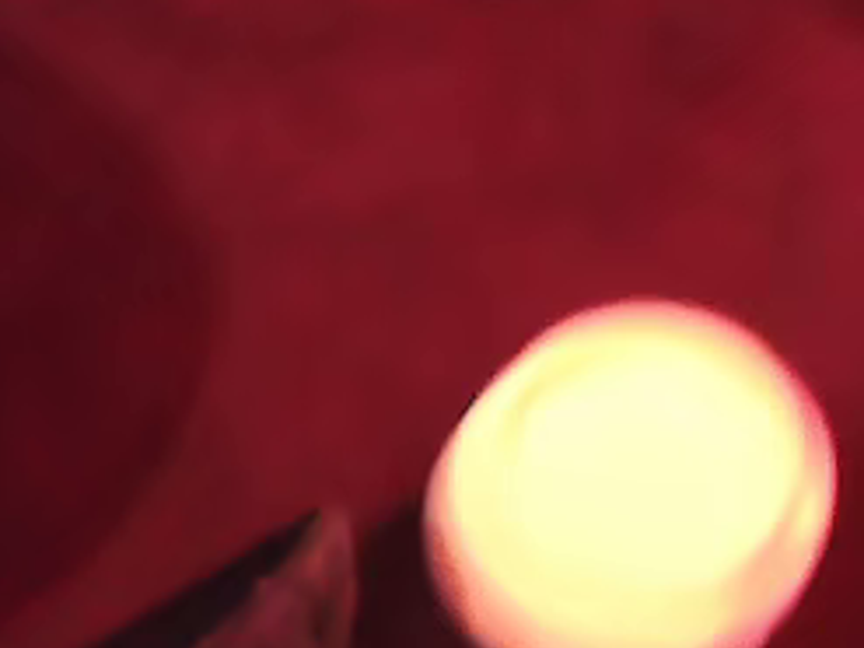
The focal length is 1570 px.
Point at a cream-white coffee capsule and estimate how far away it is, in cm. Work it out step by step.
Pixel: (627, 534)
Edges: (447, 440), (777, 625)
Span in pixels = sqrt((777 - 447)^2 + (625 - 440)^2) = 378 px
Real span: about 3.5 cm
Distance from the camera = focal length * real span / span in pixels = 1570 * 3.5 / 378 = 14.5 cm
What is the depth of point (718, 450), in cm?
14.7
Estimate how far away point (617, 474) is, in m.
0.144
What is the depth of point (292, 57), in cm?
21.2
